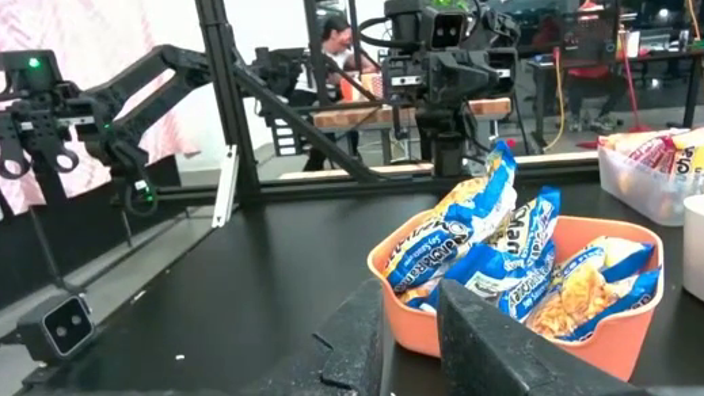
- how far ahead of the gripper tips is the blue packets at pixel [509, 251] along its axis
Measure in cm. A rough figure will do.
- Still 19 cm.
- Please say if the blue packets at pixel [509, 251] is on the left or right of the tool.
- Right, I think.
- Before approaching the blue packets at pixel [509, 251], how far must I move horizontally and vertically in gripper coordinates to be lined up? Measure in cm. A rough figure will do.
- The gripper should go 8 cm to the right and 7 cm down.
